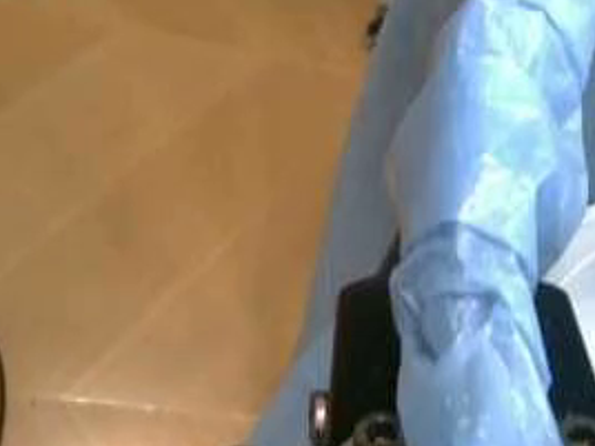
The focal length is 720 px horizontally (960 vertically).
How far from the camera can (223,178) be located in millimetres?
963

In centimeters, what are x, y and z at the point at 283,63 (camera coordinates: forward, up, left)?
(103.3, 16.8, 1.6)

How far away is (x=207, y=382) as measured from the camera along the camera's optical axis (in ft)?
2.855

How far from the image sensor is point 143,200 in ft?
3.069

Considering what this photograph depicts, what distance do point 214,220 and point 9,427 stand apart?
0.295 metres

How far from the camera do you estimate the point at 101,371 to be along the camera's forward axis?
85.9 cm

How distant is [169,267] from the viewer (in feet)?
2.994

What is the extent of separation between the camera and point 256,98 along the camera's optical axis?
39.67 inches

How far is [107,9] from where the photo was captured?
1.019 m

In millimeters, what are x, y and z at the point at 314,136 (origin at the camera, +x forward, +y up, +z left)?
(1002, 88, -27)

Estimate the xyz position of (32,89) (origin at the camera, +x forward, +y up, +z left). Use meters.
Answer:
(0.964, 0.125, 0.332)

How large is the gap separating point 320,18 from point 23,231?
1.509 feet

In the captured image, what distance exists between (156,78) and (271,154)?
171 millimetres

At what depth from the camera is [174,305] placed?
897mm

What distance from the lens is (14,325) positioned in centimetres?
86.4
